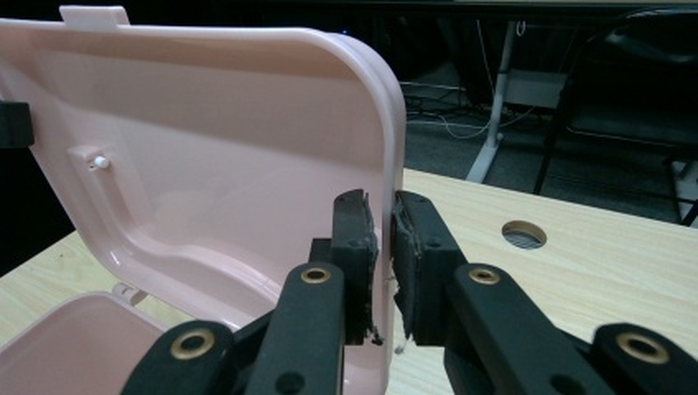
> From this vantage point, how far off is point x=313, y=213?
15.5 centimeters
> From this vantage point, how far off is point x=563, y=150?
172.2 centimeters
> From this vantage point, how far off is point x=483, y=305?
6.2 centimeters
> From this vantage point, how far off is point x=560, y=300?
35.0 centimeters
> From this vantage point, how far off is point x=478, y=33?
177.9 centimeters
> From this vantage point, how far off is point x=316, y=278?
7.1 centimeters
